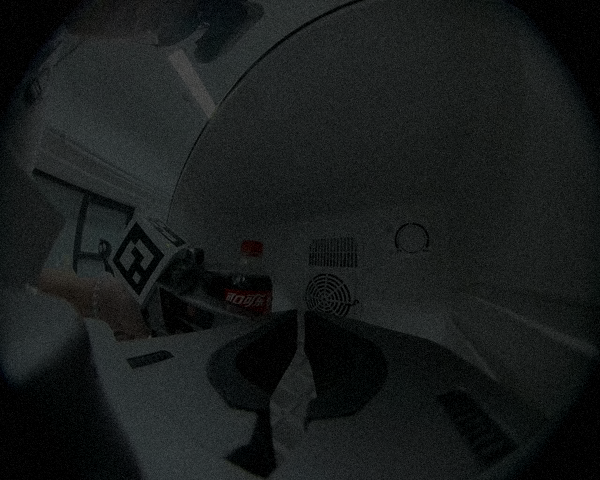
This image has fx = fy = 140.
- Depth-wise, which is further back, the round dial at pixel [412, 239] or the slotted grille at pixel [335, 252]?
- The slotted grille.
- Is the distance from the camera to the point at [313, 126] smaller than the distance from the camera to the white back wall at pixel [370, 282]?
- Yes.
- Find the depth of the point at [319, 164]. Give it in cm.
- 12 cm.
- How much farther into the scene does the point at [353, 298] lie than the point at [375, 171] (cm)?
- 7 cm.
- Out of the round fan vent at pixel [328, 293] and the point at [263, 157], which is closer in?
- The point at [263, 157].
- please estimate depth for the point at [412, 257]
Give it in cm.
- 15 cm.
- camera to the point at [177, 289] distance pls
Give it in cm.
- 10 cm.
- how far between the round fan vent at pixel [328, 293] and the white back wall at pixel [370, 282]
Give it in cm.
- 6 cm.
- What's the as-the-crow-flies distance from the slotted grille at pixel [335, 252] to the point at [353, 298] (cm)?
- 8 cm.
